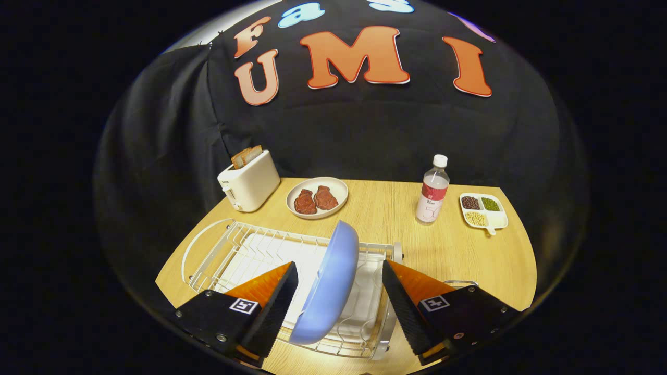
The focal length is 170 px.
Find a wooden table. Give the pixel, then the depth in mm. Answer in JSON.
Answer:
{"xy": [458, 255], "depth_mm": 269}

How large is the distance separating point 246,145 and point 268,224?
1.872 feet

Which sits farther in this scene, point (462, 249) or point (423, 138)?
point (423, 138)

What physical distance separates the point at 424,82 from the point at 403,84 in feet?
0.23

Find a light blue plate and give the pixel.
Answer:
[331, 284]

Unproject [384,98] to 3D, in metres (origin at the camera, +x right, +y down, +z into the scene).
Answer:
(0.143, -0.340, 0.437)

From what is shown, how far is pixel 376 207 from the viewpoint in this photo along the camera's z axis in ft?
1.47

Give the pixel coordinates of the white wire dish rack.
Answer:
(245, 250)

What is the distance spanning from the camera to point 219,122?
2.232 ft

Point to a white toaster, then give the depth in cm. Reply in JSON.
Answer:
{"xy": [249, 179], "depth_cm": 45.9}

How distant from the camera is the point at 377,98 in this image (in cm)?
44.4

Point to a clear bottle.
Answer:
(432, 190)

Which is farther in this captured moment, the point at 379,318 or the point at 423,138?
the point at 423,138

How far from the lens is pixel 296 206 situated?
47.7 centimetres

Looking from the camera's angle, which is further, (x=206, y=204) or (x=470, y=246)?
(x=206, y=204)

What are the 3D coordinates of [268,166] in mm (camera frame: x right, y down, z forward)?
(-242, -110, 543)

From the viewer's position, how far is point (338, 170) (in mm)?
679

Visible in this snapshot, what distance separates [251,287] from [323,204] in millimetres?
382

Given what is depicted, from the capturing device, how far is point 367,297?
23.7 cm

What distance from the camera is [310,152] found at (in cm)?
66.7

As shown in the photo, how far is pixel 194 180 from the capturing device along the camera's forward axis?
69.2 cm

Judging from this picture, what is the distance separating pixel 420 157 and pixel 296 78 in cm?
54.9
